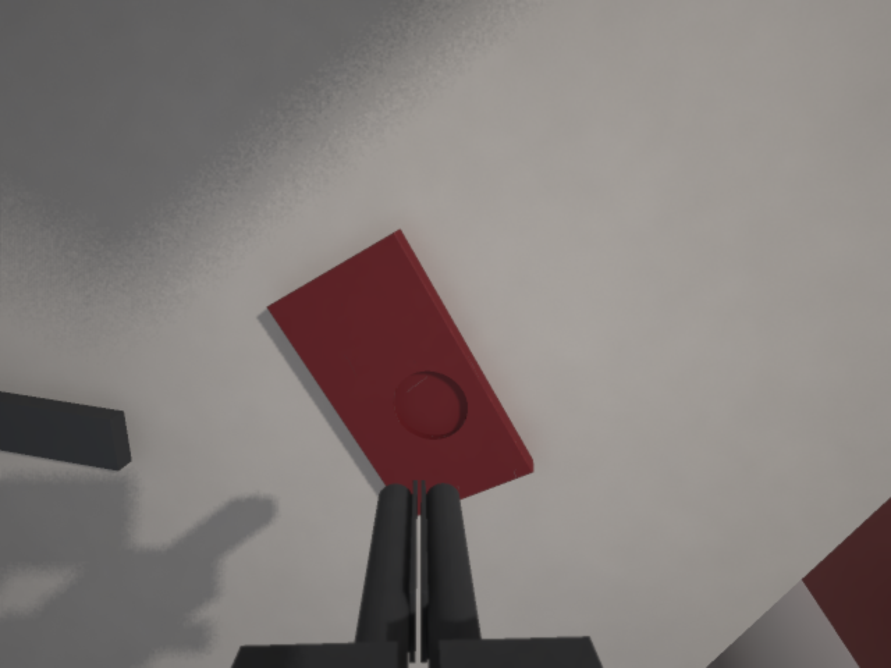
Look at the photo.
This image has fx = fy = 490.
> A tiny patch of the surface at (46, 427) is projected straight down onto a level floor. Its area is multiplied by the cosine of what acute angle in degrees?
0
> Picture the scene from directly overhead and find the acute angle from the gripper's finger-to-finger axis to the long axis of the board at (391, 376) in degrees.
59
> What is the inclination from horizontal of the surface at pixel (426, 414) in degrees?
0
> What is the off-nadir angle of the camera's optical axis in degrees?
21
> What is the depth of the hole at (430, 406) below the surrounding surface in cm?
0.3
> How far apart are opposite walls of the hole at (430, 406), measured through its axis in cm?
2.8
